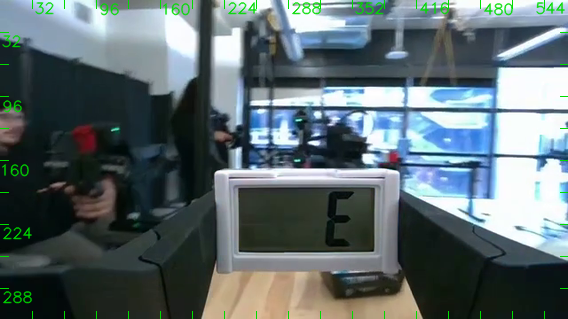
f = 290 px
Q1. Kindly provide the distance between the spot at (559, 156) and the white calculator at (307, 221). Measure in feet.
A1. 14.6 ft

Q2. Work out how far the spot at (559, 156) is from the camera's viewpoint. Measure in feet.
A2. 10.7 ft

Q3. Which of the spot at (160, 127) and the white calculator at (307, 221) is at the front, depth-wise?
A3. The white calculator at (307, 221)

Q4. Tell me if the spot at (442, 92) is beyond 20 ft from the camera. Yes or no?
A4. No

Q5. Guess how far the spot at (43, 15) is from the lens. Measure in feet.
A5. 9.0 ft

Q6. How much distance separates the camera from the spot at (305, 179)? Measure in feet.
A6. 0.3 ft

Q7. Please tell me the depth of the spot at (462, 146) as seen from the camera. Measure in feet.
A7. 12.1 ft

